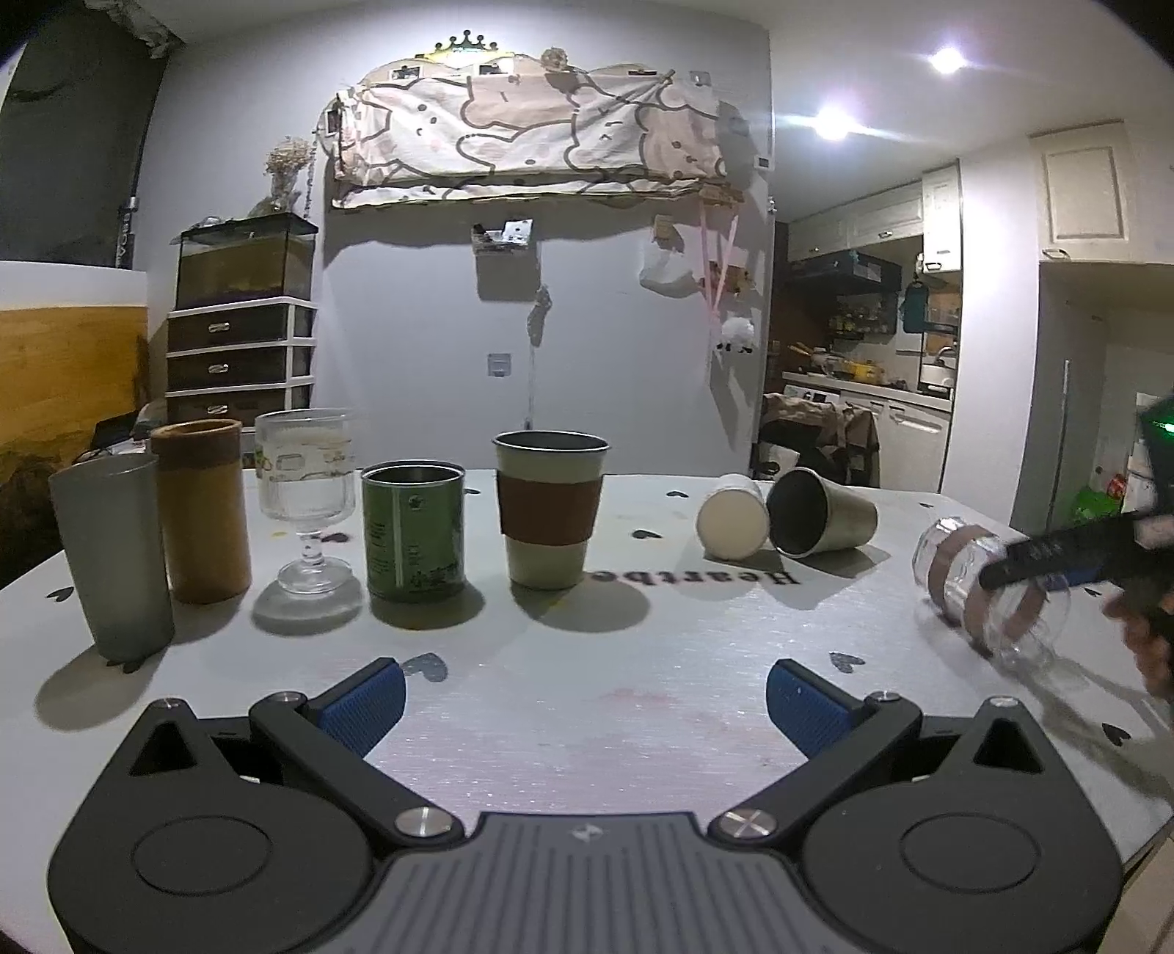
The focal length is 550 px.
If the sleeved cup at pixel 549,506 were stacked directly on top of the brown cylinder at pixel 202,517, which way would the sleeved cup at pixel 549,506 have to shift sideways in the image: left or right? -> Left.
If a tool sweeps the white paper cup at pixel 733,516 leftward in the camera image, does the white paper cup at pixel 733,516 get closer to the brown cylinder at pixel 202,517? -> Yes.
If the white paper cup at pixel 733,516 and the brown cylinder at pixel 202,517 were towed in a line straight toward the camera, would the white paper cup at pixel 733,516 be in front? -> No.
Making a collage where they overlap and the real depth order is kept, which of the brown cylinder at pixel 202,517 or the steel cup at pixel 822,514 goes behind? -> The steel cup.
